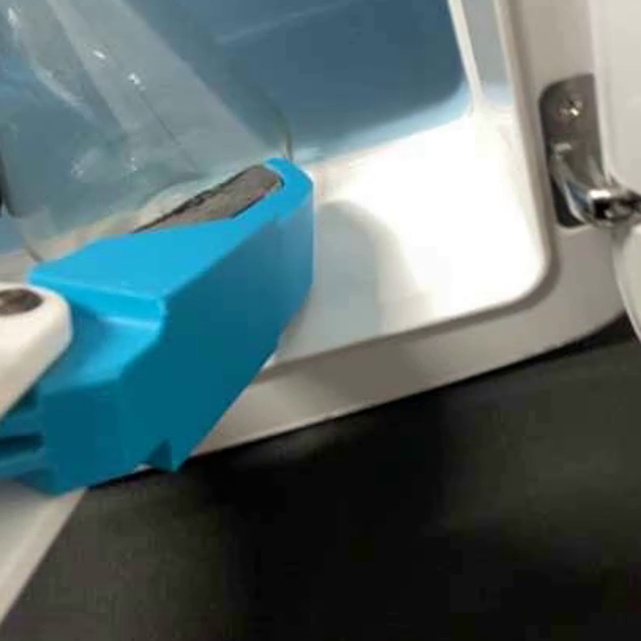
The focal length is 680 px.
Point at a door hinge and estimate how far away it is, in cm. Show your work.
Pixel: (594, 198)
Opposite edges: (553, 84), (614, 226)
Size in pixels = sqrt((614 - 553)**2 + (226 - 84)**2) = 155 px
Physical size ~ 2.9 cm
Distance from the camera = focal length * physical size / size in pixels = 680 * 2.9 / 155 = 12.7 cm
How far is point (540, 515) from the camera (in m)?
0.152
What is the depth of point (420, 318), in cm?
16.7
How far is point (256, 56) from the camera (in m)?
0.196
